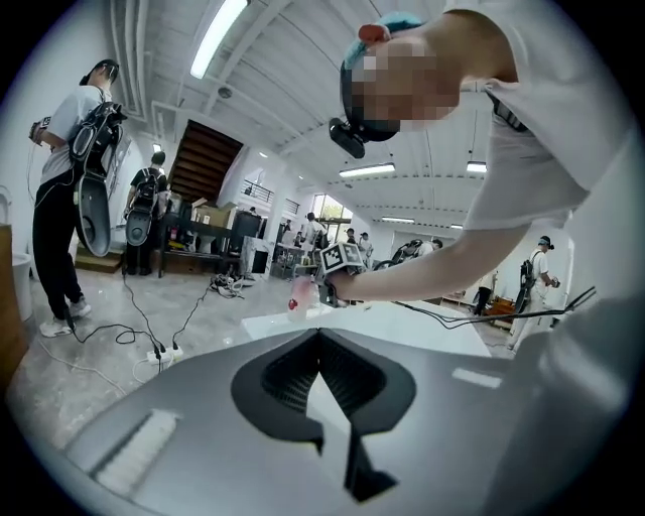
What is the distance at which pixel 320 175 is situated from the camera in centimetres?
405.0

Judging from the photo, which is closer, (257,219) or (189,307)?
(189,307)

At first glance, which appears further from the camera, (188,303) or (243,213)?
(243,213)

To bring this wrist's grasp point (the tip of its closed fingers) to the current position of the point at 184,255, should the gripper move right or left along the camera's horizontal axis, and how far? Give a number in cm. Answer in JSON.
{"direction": "left", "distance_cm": 203.1}

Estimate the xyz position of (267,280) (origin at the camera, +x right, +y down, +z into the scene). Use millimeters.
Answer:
(-1134, 504, 3041)

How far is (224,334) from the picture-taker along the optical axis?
109.8 centimetres

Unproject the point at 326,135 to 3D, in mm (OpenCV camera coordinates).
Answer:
(66, -2017, 2140)

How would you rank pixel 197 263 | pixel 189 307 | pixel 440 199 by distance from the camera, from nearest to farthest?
1. pixel 189 307
2. pixel 197 263
3. pixel 440 199

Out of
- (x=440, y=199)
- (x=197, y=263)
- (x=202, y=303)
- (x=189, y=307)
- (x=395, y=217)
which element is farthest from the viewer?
(x=395, y=217)

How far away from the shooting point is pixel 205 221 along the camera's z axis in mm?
2154

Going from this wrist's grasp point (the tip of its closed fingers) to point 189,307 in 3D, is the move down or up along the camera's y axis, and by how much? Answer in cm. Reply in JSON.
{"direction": "down", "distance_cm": 48.1}

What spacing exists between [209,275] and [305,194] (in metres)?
4.378

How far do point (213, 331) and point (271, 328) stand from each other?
1.105 m

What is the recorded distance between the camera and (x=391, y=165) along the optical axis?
236.5cm

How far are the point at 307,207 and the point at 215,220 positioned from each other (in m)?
3.615

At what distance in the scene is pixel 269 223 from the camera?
3229 millimetres

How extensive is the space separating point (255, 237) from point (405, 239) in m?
4.508

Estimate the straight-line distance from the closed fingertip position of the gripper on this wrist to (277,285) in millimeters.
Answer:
2960

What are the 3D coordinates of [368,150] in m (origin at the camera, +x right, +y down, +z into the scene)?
(0.904, -2.074, 2.557)

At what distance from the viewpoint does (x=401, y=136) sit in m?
1.934

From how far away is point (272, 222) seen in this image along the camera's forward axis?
3.202 meters

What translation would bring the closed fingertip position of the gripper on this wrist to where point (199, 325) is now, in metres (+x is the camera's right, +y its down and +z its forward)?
(-1.101, 0.557, 0.957)

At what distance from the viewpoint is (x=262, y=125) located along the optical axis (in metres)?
2.248

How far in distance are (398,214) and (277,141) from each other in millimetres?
3929

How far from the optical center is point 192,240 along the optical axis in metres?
2.037

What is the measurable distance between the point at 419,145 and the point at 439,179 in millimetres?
1097
